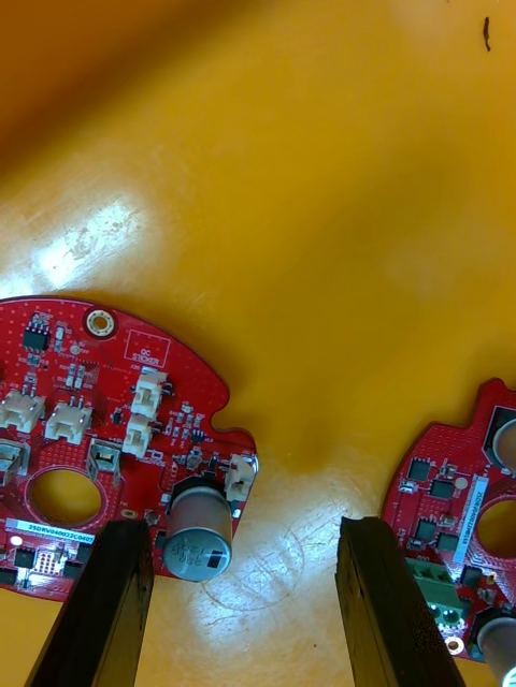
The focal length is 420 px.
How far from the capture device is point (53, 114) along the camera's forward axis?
3.91 inches

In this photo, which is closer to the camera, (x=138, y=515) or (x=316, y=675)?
(x=138, y=515)

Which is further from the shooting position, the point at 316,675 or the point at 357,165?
the point at 316,675

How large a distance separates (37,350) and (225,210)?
5.6 centimetres

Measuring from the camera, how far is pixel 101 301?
0.354 feet

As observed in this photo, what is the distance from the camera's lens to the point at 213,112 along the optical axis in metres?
0.102

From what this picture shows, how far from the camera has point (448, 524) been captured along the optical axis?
124 millimetres

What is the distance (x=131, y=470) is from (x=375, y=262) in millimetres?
84

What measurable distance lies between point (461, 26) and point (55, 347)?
126mm

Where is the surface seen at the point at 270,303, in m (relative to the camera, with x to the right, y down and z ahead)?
(0.006, -0.008, 0.112)

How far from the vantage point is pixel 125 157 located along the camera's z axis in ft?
0.336

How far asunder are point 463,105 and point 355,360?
0.072 m

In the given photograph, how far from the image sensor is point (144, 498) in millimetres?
111

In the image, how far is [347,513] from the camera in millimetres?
126

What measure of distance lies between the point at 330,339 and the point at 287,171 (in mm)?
45

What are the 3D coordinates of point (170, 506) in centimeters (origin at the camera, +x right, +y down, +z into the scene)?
(-2.0, 4.5, 11.0)

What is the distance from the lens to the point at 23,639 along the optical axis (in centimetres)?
12.4

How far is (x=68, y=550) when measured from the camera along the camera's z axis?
11.5cm

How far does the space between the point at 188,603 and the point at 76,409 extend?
0.242 ft

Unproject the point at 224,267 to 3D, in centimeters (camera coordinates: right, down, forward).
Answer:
(-0.6, -1.7, 10.9)
